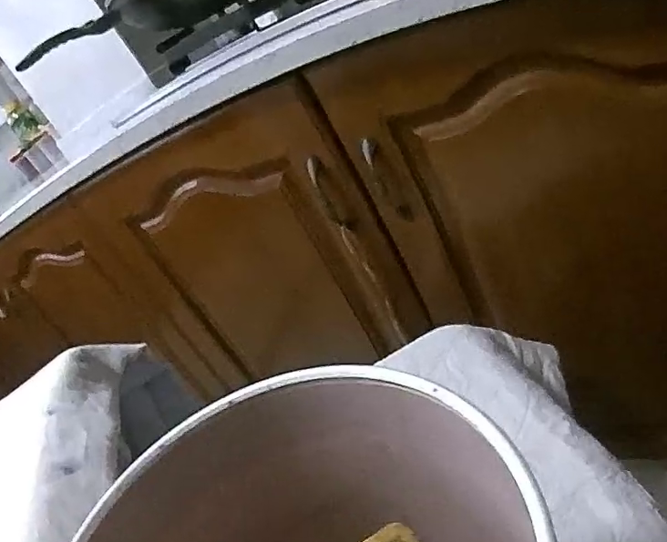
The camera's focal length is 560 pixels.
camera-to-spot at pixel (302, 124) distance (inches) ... 24.1
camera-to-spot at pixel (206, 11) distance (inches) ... 32.6
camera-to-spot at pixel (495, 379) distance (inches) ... 19.3
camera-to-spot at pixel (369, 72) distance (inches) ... 21.7
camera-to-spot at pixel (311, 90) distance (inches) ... 23.2
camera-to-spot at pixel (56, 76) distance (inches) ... 41.8
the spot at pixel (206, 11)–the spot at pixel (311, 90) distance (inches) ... 14.8
